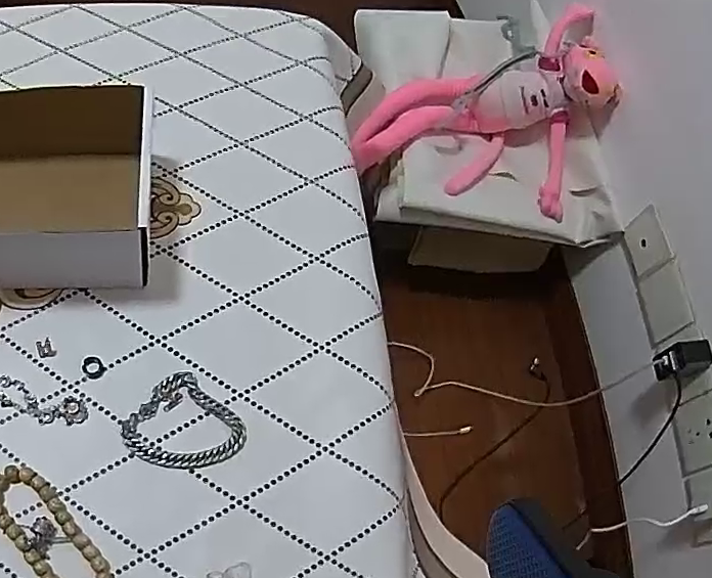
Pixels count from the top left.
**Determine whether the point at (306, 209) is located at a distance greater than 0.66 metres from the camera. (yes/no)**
no

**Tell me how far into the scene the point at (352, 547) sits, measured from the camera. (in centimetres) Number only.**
35.4

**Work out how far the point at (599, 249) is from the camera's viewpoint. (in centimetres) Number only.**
90.5

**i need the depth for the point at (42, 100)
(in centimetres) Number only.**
37.7

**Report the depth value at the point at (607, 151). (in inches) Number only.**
34.2

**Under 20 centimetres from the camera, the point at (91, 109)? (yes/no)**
no

